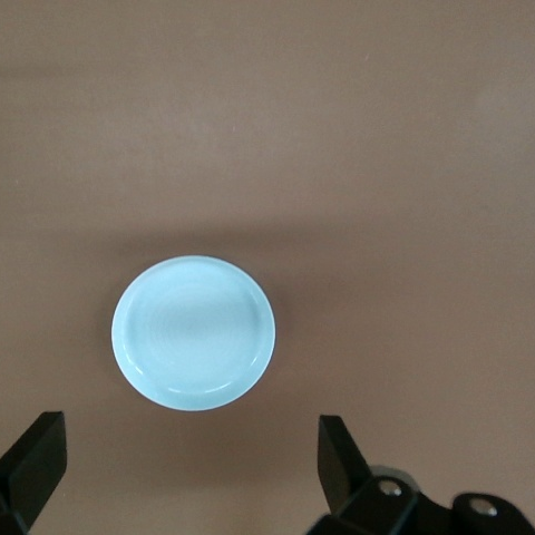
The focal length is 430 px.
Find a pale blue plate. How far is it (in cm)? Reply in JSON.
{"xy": [193, 322], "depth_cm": 49.8}
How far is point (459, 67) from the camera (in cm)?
45.9
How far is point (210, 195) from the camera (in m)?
0.473
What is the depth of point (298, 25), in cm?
44.2
